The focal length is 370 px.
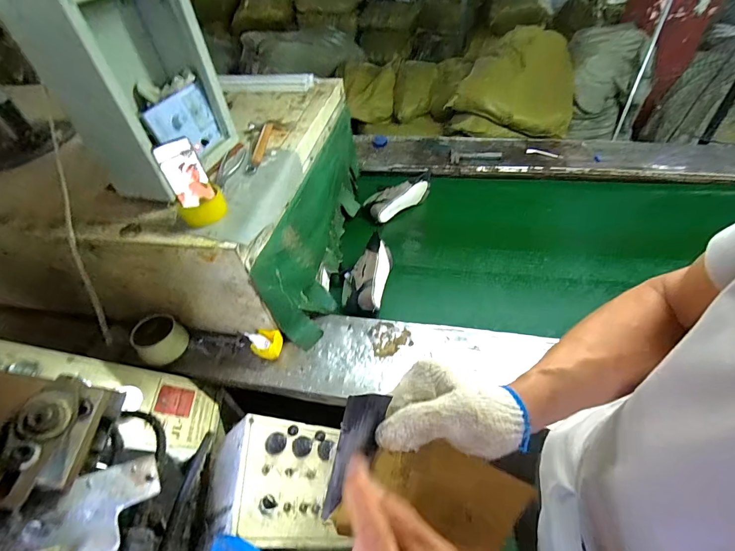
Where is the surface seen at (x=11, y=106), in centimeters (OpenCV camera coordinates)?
(-108.2, -51.4, 111.2)

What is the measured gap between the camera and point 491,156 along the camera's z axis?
1444 mm

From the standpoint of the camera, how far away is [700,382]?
0.839 ft

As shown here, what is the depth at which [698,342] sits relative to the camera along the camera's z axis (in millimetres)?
277

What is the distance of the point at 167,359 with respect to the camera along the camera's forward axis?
948 mm

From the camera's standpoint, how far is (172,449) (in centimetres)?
81.8

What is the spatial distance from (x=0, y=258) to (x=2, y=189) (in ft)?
0.809

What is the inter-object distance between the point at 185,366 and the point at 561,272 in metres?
1.102

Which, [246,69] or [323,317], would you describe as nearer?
[323,317]

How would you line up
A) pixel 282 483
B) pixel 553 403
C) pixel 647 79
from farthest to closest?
1. pixel 647 79
2. pixel 282 483
3. pixel 553 403

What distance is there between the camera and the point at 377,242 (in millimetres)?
1144

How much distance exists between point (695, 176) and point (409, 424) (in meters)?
1.606

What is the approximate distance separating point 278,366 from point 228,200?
1.395ft

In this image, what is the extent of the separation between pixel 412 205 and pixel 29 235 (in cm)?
110.2

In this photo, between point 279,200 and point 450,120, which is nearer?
point 279,200

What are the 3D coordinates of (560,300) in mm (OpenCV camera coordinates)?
(561, 73, 1061)

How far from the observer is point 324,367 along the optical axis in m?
0.926

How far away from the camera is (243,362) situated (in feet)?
3.115

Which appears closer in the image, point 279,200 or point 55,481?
point 55,481

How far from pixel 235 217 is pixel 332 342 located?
39.9 centimetres

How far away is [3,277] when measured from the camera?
95.5 cm

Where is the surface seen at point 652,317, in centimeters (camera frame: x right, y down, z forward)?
(28.0, 4.2, 35.9)

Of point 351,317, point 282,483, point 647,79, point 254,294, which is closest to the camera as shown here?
point 282,483
